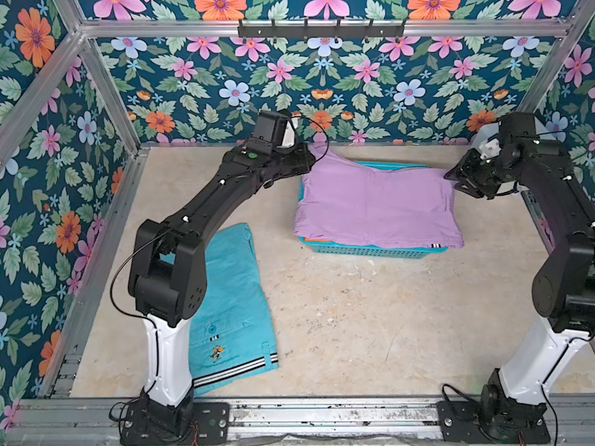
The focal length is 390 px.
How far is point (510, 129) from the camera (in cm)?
74.7
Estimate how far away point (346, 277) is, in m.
0.953
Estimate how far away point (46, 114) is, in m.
0.870
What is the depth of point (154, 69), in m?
1.058
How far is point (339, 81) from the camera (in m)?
1.098
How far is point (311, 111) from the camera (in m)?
1.171
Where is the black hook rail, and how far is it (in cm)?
(273, 31), 94.7 cm
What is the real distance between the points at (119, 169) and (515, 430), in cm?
117.8
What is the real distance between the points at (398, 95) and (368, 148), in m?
0.191
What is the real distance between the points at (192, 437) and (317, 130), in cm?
85.4
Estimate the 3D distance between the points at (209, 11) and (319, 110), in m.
0.409
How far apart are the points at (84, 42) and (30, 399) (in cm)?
80.7
